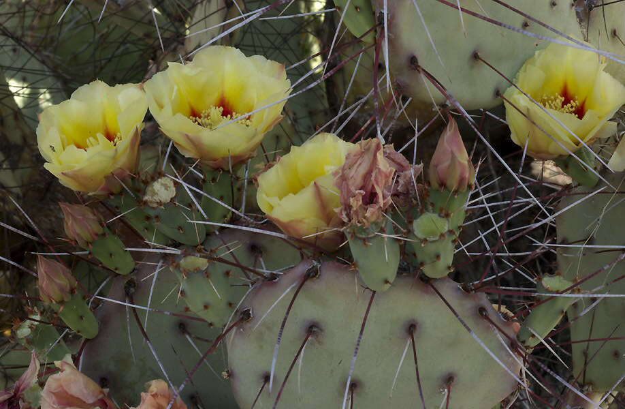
### How far from the camera would you say the yellow stamen cluster @ (218, 118) is?
A: 52.5 centimeters
B: 79.5 centimeters
A

### Tell me how far into the scene the yellow cactus flower @ (218, 103) sits, measured from the camera.
A: 26.4 centimeters
B: 53.3 centimeters
B

### how far away is the point at (586, 215) from the camera in this shot
A: 112.5 centimeters
B: 31.0 centimeters
C: 59.0 centimeters
C

### Please verify whether the lens is less than 30 centimeters from the point at (611, 316).
A: Yes
B: No
B

### Depth to the point at (208, 118), please.
A: 15.4 centimeters
B: 23.2 centimeters
C: 52.8 centimeters
D: 35.0 centimeters
C

### What's the as-the-crow-flies distance from the point at (408, 53) to the yellow stamen cluster @ (218, 118)?
A: 5.1 centimeters
B: 10.7 centimeters
C: 22.2 centimeters
B

